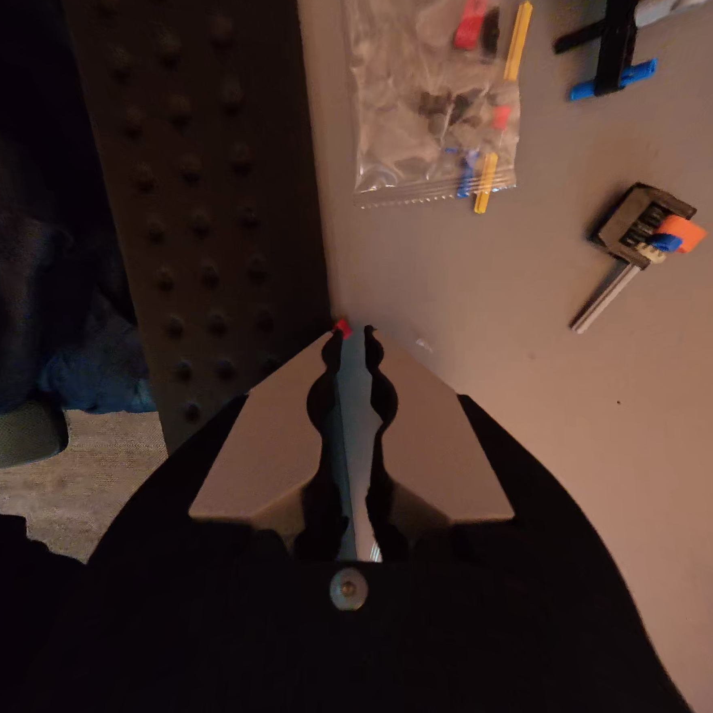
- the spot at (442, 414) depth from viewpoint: 88 mm
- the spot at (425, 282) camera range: 152 mm
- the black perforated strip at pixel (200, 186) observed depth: 141 mm
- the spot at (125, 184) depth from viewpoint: 147 mm
